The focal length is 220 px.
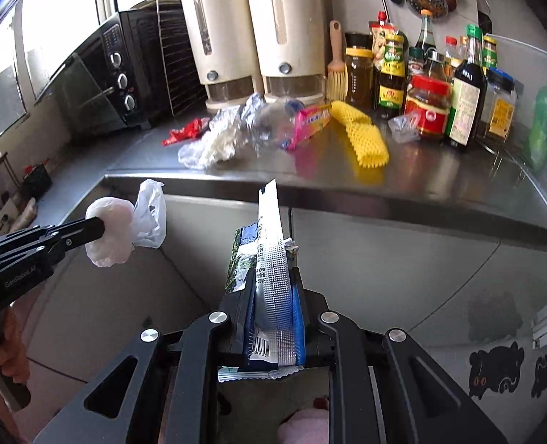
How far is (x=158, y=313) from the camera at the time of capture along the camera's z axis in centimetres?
57.5

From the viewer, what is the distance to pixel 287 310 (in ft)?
0.312

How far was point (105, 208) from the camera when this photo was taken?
5.92 inches

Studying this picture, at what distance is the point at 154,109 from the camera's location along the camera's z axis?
470 millimetres

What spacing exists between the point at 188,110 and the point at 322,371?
1.045 meters

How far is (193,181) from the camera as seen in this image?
0.944ft

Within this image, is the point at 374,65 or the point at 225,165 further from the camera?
the point at 374,65

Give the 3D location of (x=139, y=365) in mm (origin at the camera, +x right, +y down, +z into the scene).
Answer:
(-41, 45, 49)

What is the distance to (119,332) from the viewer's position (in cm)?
41.8

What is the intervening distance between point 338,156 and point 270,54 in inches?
12.03

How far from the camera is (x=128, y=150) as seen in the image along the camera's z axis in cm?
41.0

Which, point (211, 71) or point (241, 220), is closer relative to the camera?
point (241, 220)

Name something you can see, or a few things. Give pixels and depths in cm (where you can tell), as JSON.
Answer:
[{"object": "pink wrapper", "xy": [309, 122]}, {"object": "printed snack packet", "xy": [268, 258], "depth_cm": 11.3}]

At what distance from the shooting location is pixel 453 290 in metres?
0.352

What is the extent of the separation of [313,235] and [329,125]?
0.650ft

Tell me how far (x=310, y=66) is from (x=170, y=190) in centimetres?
38.3

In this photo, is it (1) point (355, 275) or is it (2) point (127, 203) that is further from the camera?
(1) point (355, 275)

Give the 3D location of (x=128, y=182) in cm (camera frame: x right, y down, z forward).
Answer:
(-25.8, -7.0, 33.0)
